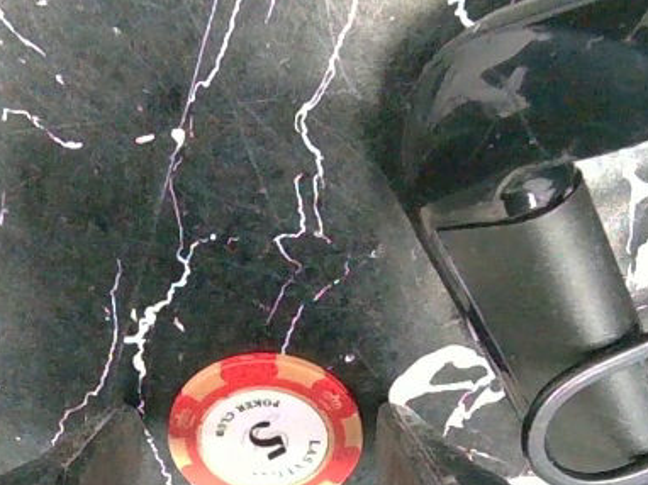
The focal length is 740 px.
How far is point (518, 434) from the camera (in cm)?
15.3
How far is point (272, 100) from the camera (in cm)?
11.7
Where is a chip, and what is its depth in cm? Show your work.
Location: (263, 423)
Edges: (168, 432), (362, 432)
Apparent span = 362 − 168 = 194 px
Real span ≈ 3.9 cm
Distance from the camera = focal length × real span ÷ apparent span = 740 × 3.9 ÷ 194 = 14.9 cm
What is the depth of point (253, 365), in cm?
14.2
